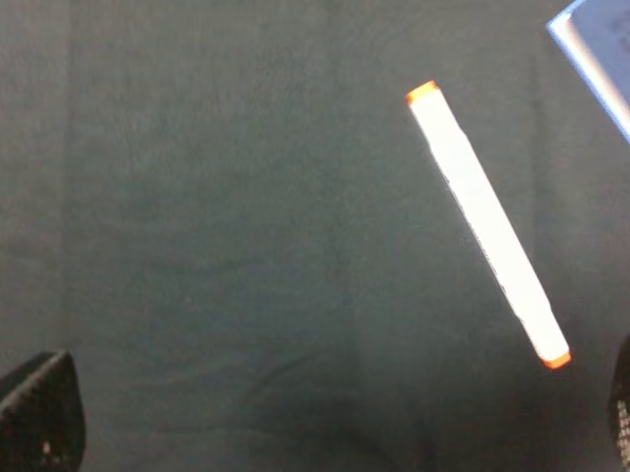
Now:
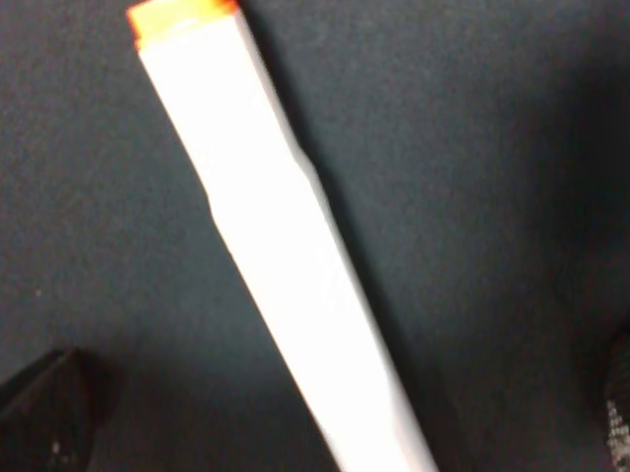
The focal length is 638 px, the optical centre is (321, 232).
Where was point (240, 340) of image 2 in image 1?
[448, 244]
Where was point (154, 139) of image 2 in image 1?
[418, 170]
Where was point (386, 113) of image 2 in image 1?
[490, 154]
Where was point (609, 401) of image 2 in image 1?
on the gripper
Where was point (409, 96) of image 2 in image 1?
[497, 148]
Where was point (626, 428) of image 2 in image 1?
on the gripper
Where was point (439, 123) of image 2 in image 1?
[507, 156]
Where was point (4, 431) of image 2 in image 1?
on the gripper
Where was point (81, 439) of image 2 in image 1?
on the gripper
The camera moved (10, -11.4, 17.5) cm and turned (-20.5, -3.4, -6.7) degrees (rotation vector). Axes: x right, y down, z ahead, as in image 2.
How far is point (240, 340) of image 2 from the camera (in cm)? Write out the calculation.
Match in image 1: (448, 244)
Lens distortion: small
Corrected for the turn = (448, 244) rotated by (20.5, 3.4, 6.7) degrees = (508, 25)
Shift in y = 25 - 340 = -315 px
Pixels from centre = 25 - 232 = -207 px
Depth = (focal length * move down - pixels from centre * move ahead) / shift = (638 * (-11.4) - (-207) * 17.5) / (-315) = (-7273.2 - (-3622.5)) / (-315) = -3650.7 / (-315) = 11.6 cm
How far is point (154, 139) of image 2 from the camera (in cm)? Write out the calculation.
Match in image 1: (418, 170)
Lens distortion: small
Corrected for the turn = (418, 170) rotated by (20.5, 3.4, 6.7) degrees = (492, -65)
Shift in x = 492 - 154 = 338 px
Pixels from centre = 492 - 321 = 171 px
Depth = (focal length * move right - pixels from centre * move ahead) / shift = (638 * 10 - 171 * 17.5) / 338 = (6380 - 2992.5) / 338 = 3387.5 / 338 = 10.0 cm
